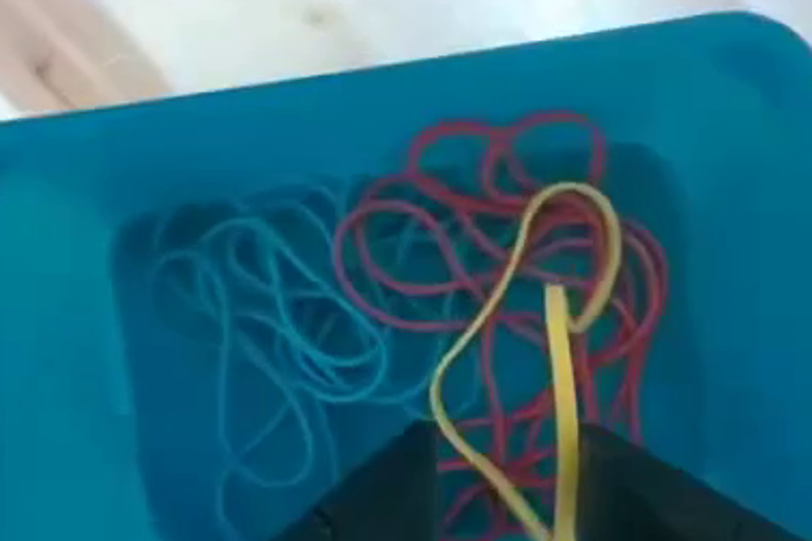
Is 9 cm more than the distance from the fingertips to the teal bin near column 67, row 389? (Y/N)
N

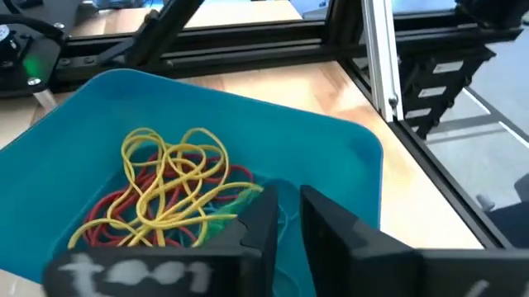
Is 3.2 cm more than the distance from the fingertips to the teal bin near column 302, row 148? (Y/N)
N

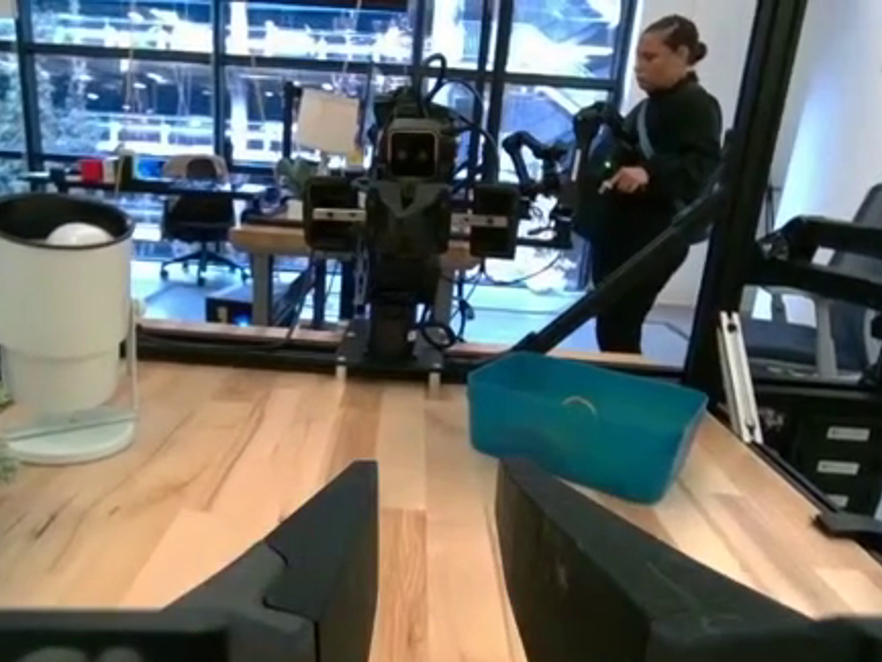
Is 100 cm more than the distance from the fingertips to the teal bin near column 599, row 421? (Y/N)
Y

